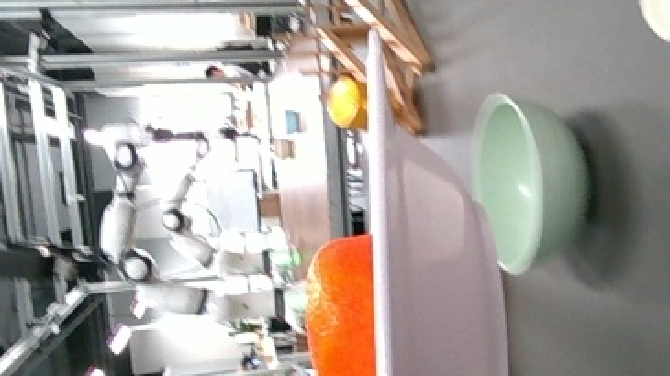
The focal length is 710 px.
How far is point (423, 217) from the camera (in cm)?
17.1
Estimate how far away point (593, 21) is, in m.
0.504
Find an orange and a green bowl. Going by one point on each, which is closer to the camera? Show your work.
Orange: pixel (338, 314), depth ≈ 21.5 cm
Green bowl: pixel (509, 173), depth ≈ 59.1 cm
Depths: 21.5 < 59.1
Answer: orange
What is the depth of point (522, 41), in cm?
63.0
